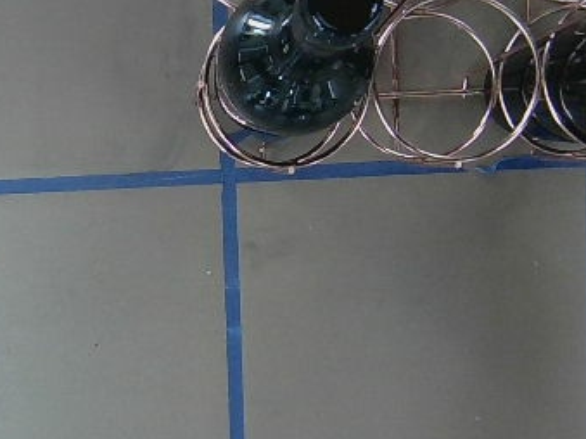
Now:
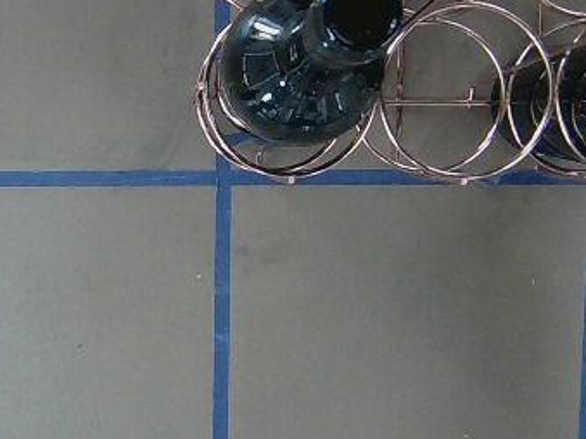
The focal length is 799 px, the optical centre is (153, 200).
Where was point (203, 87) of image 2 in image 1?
[202, 85]
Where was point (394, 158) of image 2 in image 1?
[391, 146]
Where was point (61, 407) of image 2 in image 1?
[80, 405]
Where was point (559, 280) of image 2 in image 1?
[561, 262]
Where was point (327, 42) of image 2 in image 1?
[315, 31]
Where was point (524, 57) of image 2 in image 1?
[512, 44]
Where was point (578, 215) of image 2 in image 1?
[576, 196]
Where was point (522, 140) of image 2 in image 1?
[514, 123]
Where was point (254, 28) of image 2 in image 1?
[248, 25]
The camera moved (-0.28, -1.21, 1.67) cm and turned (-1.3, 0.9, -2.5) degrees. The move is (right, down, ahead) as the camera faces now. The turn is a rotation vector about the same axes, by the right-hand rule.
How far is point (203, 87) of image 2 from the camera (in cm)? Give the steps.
Match in image 1: (202, 85)
Lens distortion: small
Corrected for the turn = (202, 85) rotated by (1.3, -0.9, 2.5) degrees = (195, 69)
Disparity in y = 69 − 87 = -18 px
Pixels from centre = 69 − 200 = -131 px
Depth = (focal length × move down − pixels from centre × move ahead) / disparity = (799 × (-1.21) − (-131) × 1.67) / (-18) = (-966.79 − (-218.77)) / (-18) = -748.02 / (-18) = 41.6 cm
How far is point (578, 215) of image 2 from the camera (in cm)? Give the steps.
Match in image 1: (576, 196)
Lens distortion: small
Corrected for the turn = (576, 196) rotated by (1.3, -0.9, 2.5) degrees = (560, 196)
Disparity in y = 196 − 215 = -19 px
Pixels from centre = 196 − 200 = -4 px
Depth = (focal length × move down − pixels from centre × move ahead) / disparity = (799 × (-1.21) − (-4) × 1.67) / (-19) = (-966.79 − (-6.68)) / (-19) = -960.11 / (-19) = 50.5 cm
